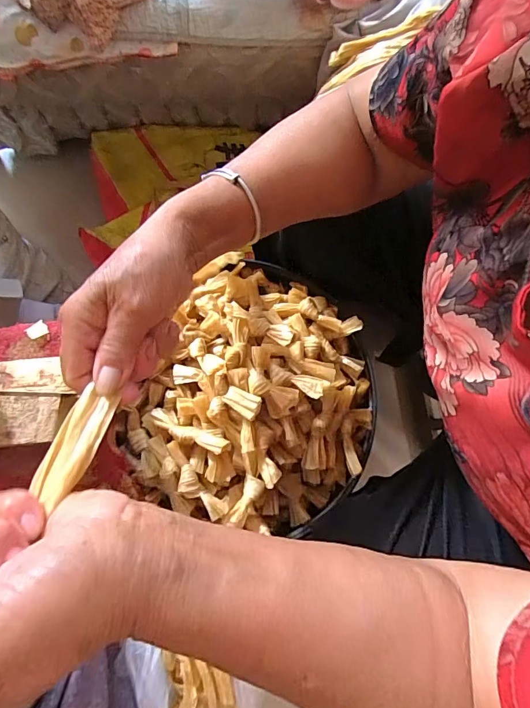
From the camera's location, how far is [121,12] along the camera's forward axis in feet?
1.512

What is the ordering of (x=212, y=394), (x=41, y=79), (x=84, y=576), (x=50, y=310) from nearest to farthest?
(x=84, y=576), (x=212, y=394), (x=41, y=79), (x=50, y=310)

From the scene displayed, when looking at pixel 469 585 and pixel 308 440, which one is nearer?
pixel 469 585

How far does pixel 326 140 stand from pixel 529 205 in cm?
14.6

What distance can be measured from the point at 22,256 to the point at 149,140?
1.196 feet

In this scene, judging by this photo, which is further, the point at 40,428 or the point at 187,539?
the point at 40,428

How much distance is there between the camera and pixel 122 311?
22.4 cm

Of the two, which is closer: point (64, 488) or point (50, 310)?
point (64, 488)

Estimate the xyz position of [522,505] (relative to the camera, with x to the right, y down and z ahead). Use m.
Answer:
(0.143, 0.079, 0.244)

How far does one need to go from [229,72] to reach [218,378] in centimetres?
48.6

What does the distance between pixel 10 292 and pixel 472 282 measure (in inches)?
26.09

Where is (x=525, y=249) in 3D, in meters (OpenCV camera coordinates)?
(0.142, -0.060, 0.213)

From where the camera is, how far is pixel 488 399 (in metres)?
0.246

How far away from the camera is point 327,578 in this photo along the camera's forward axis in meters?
0.235

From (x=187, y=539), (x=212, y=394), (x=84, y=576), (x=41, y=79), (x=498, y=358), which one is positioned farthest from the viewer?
(x=41, y=79)

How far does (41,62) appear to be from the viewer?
0.507 m

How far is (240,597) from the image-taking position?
0.206m

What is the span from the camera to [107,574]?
0.573ft

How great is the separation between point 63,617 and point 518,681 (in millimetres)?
206

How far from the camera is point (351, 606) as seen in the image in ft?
0.758

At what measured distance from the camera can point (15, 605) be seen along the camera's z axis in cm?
15.8

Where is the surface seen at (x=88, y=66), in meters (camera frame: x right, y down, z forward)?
(-0.269, -0.437, 0.518)

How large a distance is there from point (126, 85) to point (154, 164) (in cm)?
27.2
